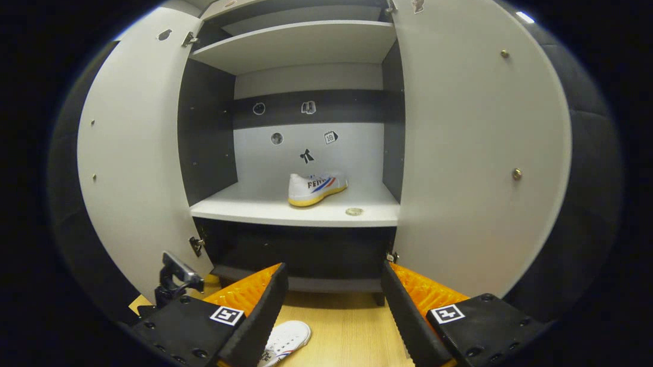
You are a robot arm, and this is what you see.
Could you figure out which of point column 375, row 315 and point column 308, row 155 is farther away? Point column 308, row 155
How long would a straight line from point column 380, row 195 to point column 308, row 155 be? 266 mm
So how far away from us is point column 283, row 67 in this picture? 502 mm
How far away from the viewer does point column 220, row 168 sit? 517 mm
In this picture, how far from the camera is point column 380, row 195? 460 mm
Tell me how far into the scene point column 244, row 275 sits, measured from the camera. 392 mm
camera to point column 211, row 268 distance pls 388 mm
